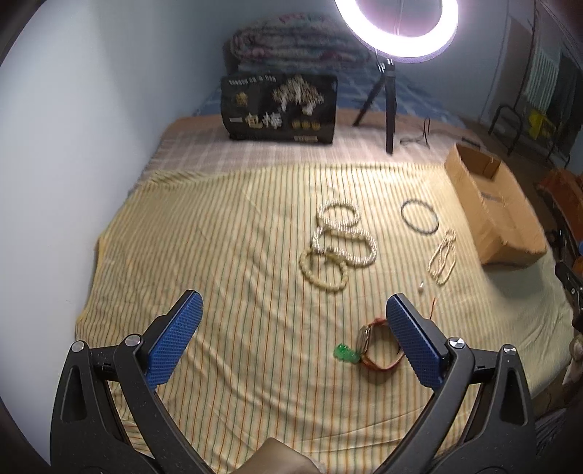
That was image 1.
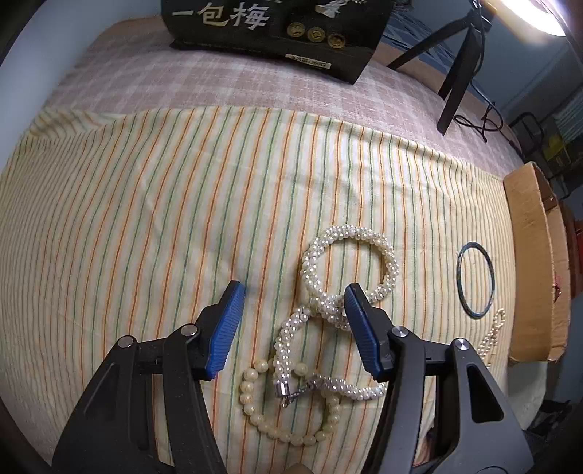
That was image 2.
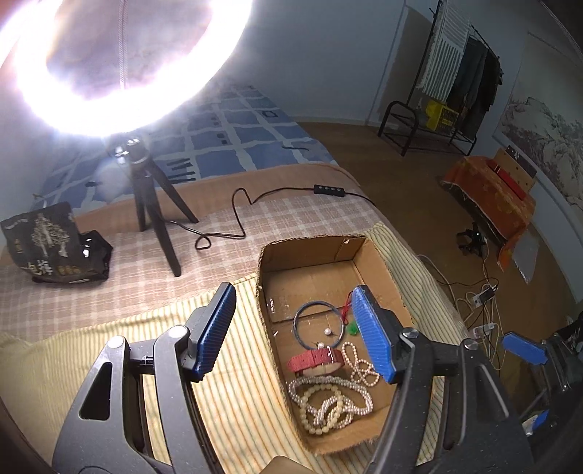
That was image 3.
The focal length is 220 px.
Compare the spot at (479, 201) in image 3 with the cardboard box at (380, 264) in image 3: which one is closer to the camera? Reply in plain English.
It looks like the cardboard box at (380, 264) in image 3 is nearer.
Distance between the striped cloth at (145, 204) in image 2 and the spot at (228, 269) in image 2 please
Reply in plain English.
Roughly 66 mm.
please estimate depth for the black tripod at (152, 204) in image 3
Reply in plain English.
I'd estimate 254 mm.
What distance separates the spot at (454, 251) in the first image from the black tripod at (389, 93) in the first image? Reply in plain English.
I get 328 mm.
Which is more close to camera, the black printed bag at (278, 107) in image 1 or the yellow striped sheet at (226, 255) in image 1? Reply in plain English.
Should be the yellow striped sheet.
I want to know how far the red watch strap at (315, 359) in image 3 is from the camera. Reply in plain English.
About 202 mm.
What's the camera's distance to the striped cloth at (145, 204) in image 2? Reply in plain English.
I'd say 116 mm.
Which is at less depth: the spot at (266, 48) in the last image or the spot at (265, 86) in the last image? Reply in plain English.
The nearer one is the spot at (266, 48) in the last image.
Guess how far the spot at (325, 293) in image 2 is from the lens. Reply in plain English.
Looks like 122 mm.
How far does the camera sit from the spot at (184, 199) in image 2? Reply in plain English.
Its depth is about 123 mm.
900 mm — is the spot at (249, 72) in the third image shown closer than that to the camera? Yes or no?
no
